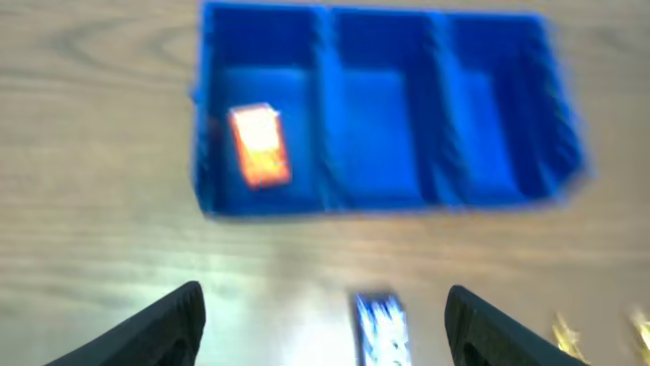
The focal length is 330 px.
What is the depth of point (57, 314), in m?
0.253
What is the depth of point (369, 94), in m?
0.341
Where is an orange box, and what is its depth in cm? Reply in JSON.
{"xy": [254, 118], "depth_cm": 26.8}
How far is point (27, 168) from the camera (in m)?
0.283
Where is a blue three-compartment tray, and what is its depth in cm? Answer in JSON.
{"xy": [416, 96], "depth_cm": 31.5}
